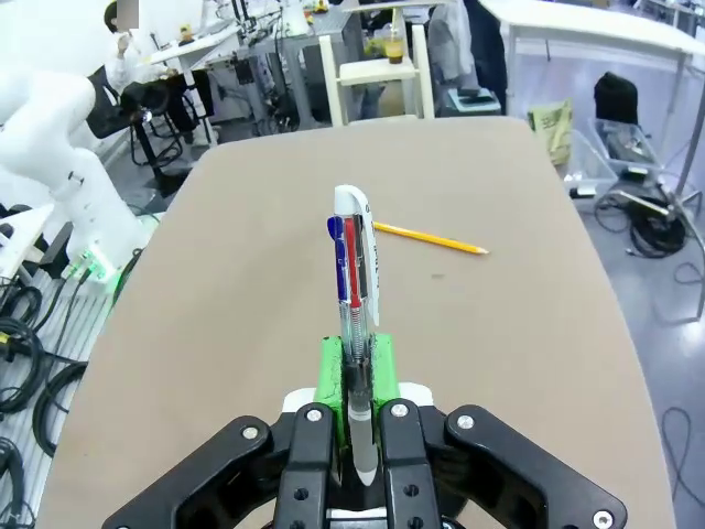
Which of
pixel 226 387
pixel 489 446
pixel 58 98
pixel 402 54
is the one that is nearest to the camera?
pixel 489 446

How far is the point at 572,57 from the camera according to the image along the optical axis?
10.531ft

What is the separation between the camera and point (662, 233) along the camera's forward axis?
150.2 centimetres

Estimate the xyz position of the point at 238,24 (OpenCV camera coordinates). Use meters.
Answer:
(-0.674, -1.458, 1.970)

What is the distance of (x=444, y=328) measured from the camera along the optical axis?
1.204ft

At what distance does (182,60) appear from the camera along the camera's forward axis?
190.7 centimetres

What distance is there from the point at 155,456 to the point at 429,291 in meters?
0.313

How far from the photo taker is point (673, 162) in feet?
6.385

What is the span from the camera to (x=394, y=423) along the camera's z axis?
9.8cm

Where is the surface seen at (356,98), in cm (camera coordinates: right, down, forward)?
(2.0, -109.8, 236.0)

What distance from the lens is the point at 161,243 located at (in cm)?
53.5

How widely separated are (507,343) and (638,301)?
1403mm

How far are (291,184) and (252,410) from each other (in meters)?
0.351

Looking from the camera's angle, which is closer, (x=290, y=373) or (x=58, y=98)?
(x=290, y=373)

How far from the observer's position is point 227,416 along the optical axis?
1.101ft

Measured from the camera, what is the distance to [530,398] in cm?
30.3

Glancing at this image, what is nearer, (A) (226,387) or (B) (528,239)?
(A) (226,387)

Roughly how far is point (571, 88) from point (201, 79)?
292.0 cm

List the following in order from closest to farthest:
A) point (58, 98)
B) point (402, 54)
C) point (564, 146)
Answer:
1. point (58, 98)
2. point (402, 54)
3. point (564, 146)

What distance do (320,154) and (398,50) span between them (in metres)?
1.114

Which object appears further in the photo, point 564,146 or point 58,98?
point 564,146

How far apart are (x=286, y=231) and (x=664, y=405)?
1.356 m

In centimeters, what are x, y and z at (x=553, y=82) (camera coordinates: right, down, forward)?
(171.6, -163.4, 285.5)
